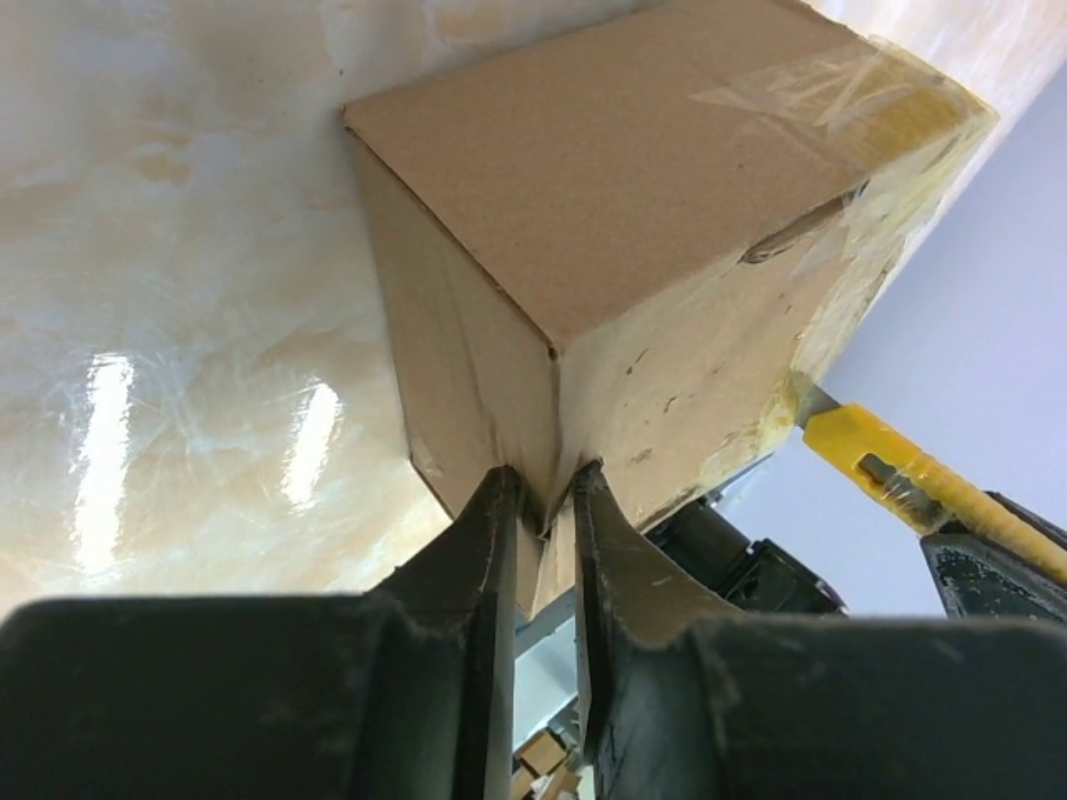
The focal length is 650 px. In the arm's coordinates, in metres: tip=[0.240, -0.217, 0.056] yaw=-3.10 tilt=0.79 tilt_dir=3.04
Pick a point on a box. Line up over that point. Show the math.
Box: at (642, 217)
Where the gripper would land: (418, 368)
Gap right in the picture ≈ 0.018 m
Gap up in the picture ≈ 0.068 m
Picture right, in the arm's axes = (cos(yaw), sin(yaw)) = (cos(-3.10), sin(-3.10)) = (-0.999, -0.042)
Picture up, in the arm's axes = (-sin(yaw), cos(yaw)) = (0.042, -0.999)
Move = gap right × picture right + gap up × picture up = 0.018 × (-0.999, -0.042) + 0.068 × (0.042, -0.999) = (-0.015, -0.069) m
Target = tip + move = (0.240, -0.217) + (-0.015, -0.069) = (0.225, -0.286) m
Length of the move = √((-0.015)² + (-0.069)²) = 0.071 m
Lined up before moving (within 0.02 m)? 0.071 ≥ 0.02, so no
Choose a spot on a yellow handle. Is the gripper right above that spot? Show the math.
Yellow handle: at (846, 434)
Where the gripper would land: (418, 368)
Gap right in the picture ≈ 0.081 m
Gap up in the picture ≈ -0.026 m
Picture right, in the arm's axes = (cos(yaw), sin(yaw)) = (cos(-3.10), sin(-3.10)) = (-0.999, -0.042)
Picture up, in the arm's axes = (-sin(yaw), cos(yaw)) = (0.042, -0.999)
Move = gap right × picture right + gap up × picture up = 0.081 × (-0.999, -0.042) + (-0.026) × (0.042, -0.999) = (-0.082, 0.023) m
Target = tip + move = (0.240, -0.217) + (-0.082, 0.023) = (0.158, -0.194) m
Length of the move = √((-0.082)² + 0.023²) = 0.085 m
Lined up (within 0.02 m)? 0.085 ≥ 0.02, so no
